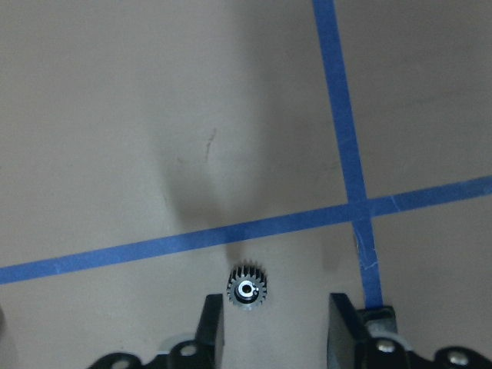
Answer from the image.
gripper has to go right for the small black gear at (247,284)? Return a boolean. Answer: false
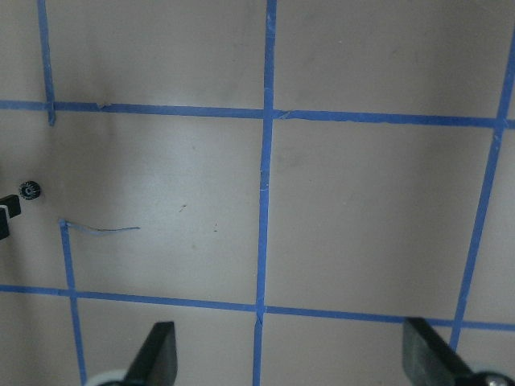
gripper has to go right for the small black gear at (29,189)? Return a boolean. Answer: false
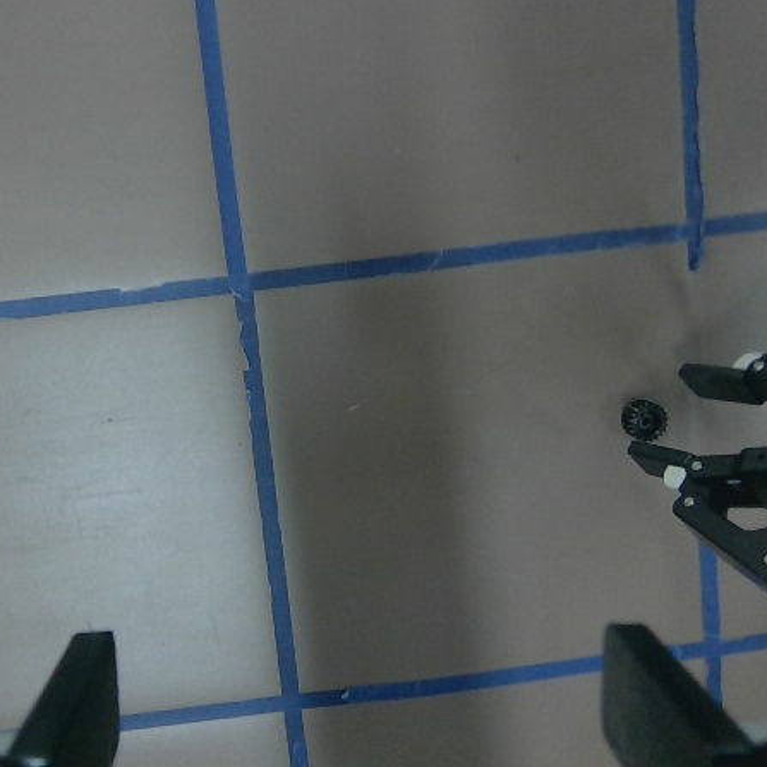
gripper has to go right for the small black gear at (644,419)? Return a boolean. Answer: true
